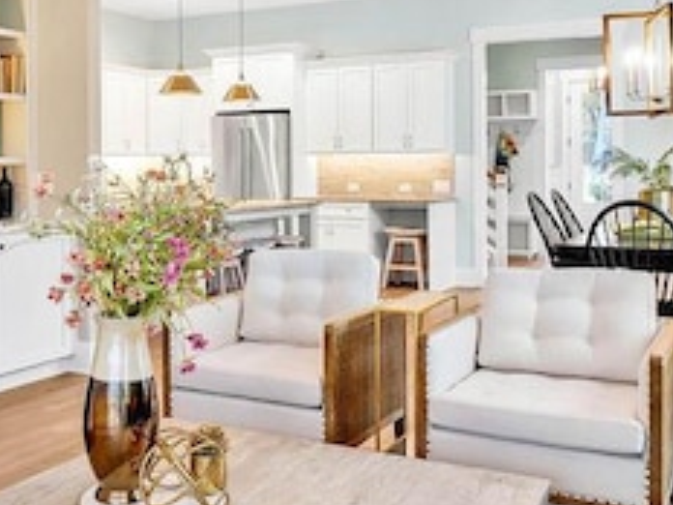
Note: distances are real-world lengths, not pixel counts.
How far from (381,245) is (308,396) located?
5.65 meters

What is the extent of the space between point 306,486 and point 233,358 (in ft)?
4.26

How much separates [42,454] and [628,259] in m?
3.07

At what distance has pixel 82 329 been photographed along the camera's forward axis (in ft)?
16.8

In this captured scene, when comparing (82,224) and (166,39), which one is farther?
(166,39)

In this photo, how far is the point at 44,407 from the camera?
4.37 metres

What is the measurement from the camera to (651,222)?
217 inches

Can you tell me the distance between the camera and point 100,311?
1.91m

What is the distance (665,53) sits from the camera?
5.01 meters

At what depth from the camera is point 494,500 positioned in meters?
2.15

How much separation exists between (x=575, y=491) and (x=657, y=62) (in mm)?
2974

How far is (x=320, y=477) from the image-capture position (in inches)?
89.8

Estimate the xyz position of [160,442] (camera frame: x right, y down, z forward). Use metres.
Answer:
(-0.39, 0.41, 2.00)

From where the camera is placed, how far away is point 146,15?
8.97m

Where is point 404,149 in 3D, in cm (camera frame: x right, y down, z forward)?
(58, -94, 843)

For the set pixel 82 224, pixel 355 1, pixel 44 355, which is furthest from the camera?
pixel 355 1

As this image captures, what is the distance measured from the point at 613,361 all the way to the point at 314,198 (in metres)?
5.72

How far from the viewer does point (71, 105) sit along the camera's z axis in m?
4.97

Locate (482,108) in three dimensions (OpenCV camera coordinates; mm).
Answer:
(1256, -1284, 8319)

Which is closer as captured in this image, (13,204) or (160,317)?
(160,317)

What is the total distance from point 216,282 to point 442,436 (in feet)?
6.54

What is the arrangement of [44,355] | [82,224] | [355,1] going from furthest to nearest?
1. [355,1]
2. [44,355]
3. [82,224]

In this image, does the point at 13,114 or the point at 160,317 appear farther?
the point at 13,114
